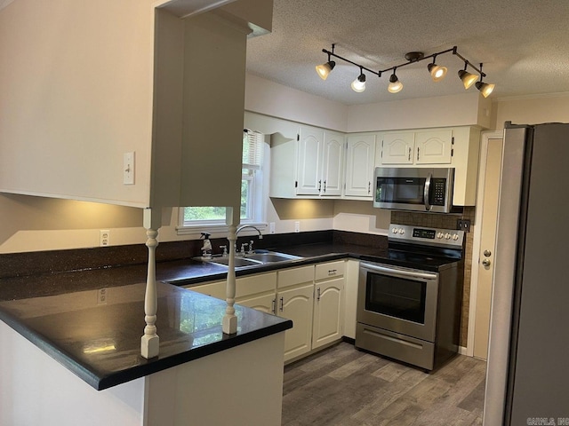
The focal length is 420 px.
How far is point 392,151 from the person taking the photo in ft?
13.4

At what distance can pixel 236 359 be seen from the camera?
5.46ft

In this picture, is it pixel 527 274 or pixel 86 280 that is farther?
pixel 86 280

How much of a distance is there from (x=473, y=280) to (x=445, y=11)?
2.71 m

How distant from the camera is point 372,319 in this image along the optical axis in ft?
12.6

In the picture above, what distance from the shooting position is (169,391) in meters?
1.44

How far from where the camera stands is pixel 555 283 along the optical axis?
1.10 m

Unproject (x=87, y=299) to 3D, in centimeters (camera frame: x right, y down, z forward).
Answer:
(-97, 43, 205)

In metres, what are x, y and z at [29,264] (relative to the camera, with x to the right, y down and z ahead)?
(-1.50, 0.30, 2.46)

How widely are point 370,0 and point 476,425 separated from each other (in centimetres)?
269

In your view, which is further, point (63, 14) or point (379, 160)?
point (379, 160)

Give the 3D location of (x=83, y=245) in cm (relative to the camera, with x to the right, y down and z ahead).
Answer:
(-129, 21, 267)

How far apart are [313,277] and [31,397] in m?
2.23

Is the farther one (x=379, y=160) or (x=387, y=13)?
(x=379, y=160)

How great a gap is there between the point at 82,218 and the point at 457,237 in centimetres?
319

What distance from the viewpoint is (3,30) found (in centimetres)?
225

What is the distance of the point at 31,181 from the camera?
2.04m

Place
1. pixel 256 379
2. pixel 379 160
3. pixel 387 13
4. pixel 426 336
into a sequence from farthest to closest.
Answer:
pixel 379 160 > pixel 426 336 > pixel 387 13 > pixel 256 379

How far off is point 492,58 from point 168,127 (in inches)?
90.6

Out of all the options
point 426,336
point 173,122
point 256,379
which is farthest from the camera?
point 426,336

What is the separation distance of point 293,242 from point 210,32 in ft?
9.75

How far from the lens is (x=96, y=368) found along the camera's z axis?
1283mm

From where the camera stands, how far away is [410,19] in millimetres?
2182
